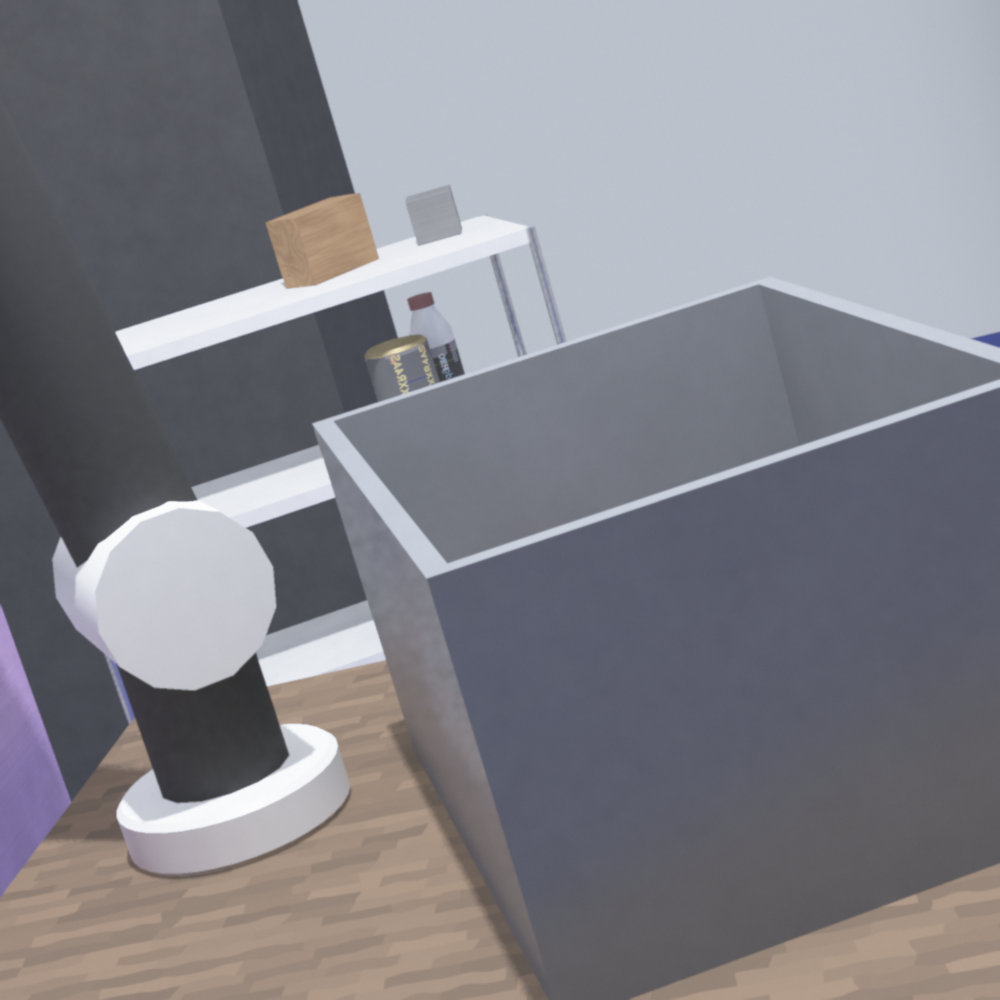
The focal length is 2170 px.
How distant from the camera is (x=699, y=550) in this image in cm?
95.3

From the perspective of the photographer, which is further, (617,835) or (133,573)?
(133,573)

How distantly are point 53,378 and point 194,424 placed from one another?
2066mm

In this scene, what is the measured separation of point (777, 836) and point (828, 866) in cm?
3.0

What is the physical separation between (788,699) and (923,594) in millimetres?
77

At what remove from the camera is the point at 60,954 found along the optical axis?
121.8cm

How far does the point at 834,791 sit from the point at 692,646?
10.0cm

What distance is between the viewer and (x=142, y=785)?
52.81 inches

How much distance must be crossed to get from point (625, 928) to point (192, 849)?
14.44 inches

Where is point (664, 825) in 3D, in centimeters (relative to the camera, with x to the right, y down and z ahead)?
(7.4, 14.6, 97.6)

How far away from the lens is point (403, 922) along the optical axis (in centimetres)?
113.4

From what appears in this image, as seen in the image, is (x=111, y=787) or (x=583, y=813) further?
(x=111, y=787)

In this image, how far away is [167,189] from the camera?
3.164 m

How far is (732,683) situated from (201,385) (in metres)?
2.356

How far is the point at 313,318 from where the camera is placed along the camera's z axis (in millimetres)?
3192

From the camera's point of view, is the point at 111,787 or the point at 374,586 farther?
the point at 111,787

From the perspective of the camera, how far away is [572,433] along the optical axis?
1.336 metres

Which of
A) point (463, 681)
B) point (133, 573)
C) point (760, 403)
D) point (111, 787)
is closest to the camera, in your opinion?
point (463, 681)

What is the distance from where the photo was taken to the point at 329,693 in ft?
4.994

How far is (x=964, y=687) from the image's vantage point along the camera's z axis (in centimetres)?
99.3

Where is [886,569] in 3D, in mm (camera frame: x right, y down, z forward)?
(173, 31, 973)

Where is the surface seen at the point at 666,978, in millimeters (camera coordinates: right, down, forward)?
(76, 219, 992)

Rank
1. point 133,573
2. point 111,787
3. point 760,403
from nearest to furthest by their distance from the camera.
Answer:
1. point 133,573
2. point 760,403
3. point 111,787
